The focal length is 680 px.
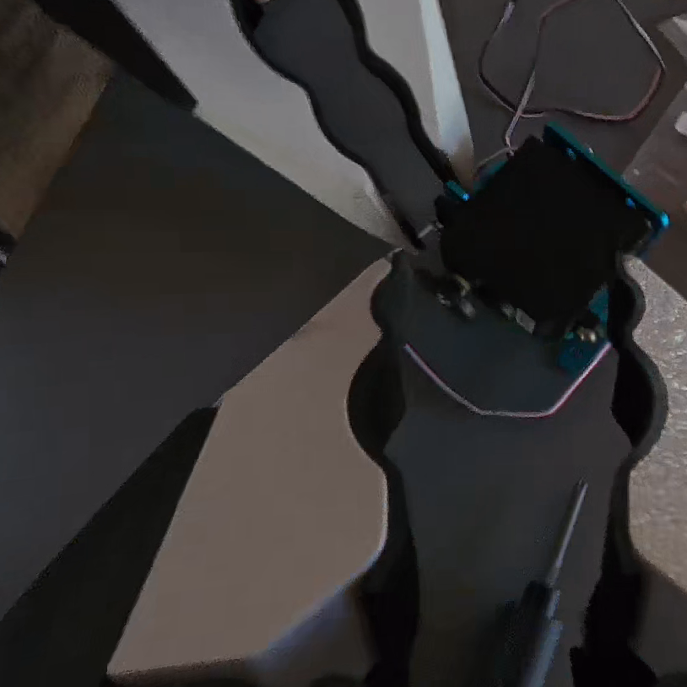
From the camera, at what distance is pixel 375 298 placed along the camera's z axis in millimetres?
120

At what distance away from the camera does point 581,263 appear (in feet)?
0.52

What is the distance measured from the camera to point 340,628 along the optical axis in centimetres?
7.1

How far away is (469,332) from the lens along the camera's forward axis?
0.22 meters

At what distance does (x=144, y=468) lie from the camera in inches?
3.67

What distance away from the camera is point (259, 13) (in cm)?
20.0

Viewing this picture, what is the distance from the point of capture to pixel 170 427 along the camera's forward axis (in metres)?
0.21

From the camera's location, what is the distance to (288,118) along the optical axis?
0.17 metres

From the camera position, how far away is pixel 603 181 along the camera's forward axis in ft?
0.53
